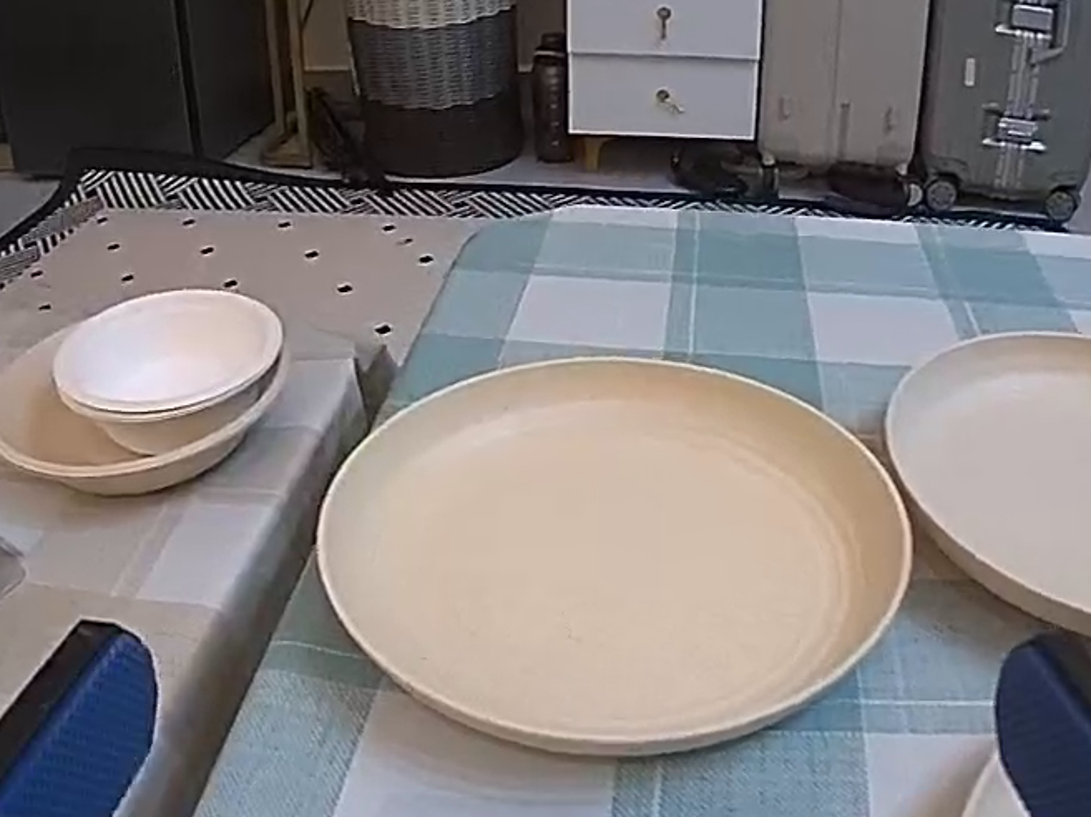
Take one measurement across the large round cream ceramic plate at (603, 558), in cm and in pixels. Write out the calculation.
True span ~ 24.8 cm
Edges: (318, 557), (909, 557)
Apparent span = 909 - 318 = 591 px
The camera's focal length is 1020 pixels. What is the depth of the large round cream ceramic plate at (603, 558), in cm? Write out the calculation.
Distance from the camera = focal length * true span / apparent span = 1020 * 24.8 / 591 = 42.8 cm
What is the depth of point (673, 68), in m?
2.306
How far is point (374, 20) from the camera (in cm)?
231.5
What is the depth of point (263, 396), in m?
0.667
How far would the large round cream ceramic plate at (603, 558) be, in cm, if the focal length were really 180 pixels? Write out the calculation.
Distance from the camera = focal length * true span / apparent span = 180 * 24.8 / 591 = 7.6 cm
